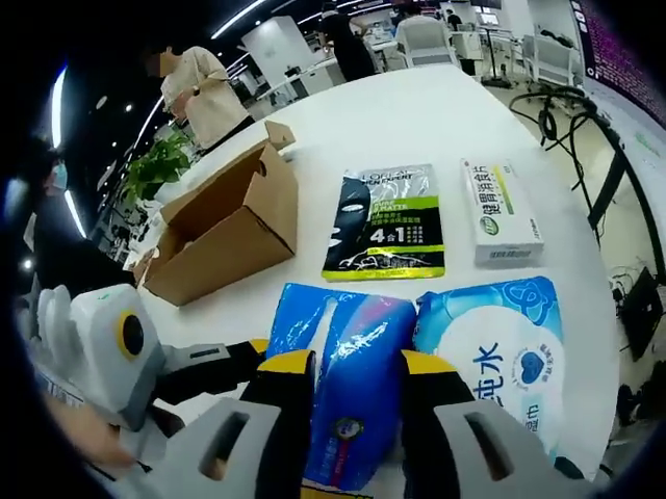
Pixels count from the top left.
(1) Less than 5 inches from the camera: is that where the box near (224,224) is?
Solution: no
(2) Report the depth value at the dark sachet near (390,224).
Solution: It's about 8.7 inches away.
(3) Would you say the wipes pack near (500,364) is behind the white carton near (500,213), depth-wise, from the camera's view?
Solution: no
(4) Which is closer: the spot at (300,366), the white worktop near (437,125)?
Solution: The spot at (300,366) is nearer the lens.
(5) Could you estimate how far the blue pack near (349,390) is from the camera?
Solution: It's 4.1 inches away.
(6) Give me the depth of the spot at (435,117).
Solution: 12.6 inches from the camera.
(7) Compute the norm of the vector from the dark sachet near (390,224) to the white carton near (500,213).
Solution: Best guess: 4.3 inches.
